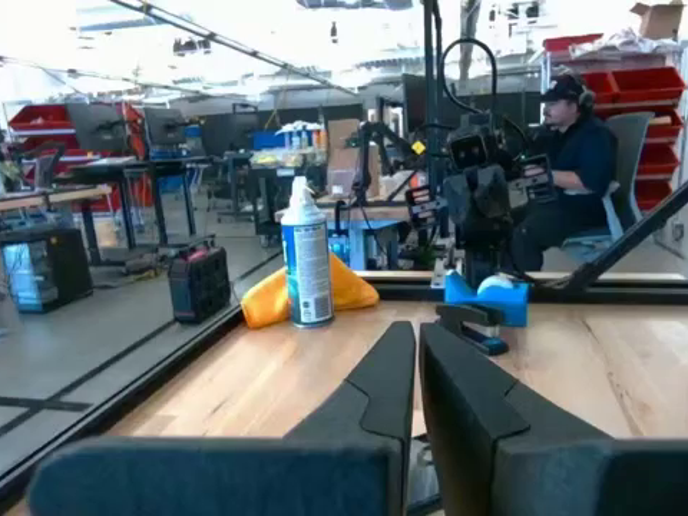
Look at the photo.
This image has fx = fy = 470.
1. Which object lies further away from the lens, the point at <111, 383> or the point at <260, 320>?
The point at <111, 383> is deeper.
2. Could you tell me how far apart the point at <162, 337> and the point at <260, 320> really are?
Somewhere around 2.45 metres.
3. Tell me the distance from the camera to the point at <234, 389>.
About 0.53 metres.
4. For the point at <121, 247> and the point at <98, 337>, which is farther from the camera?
The point at <121, 247> sits farther back.
